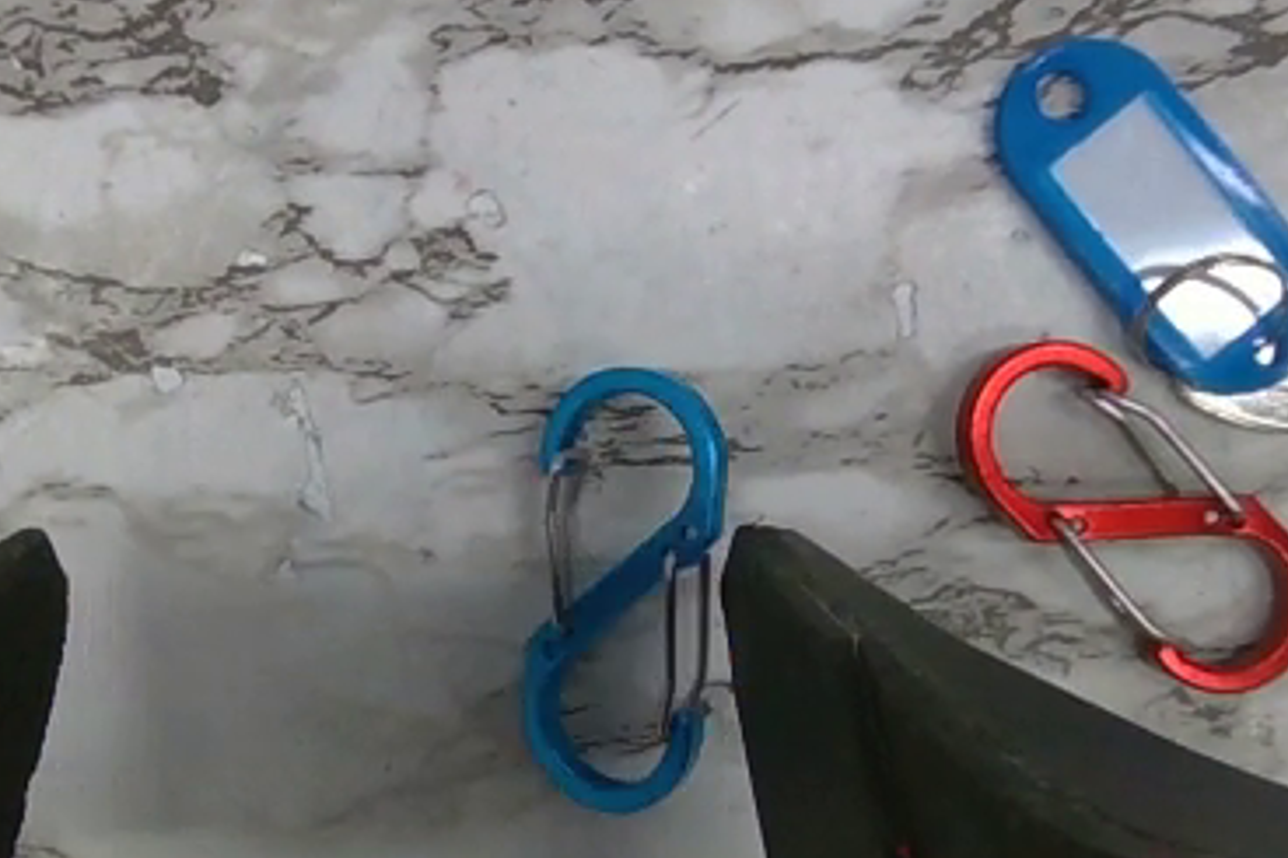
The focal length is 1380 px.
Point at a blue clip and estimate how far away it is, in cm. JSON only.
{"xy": [684, 544], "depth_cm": 16.6}
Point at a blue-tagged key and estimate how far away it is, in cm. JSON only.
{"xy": [1114, 159], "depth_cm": 16.4}
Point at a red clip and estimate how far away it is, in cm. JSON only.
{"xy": [1212, 513], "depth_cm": 16.2}
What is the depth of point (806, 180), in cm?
16.6
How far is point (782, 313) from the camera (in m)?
0.166
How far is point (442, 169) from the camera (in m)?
0.166
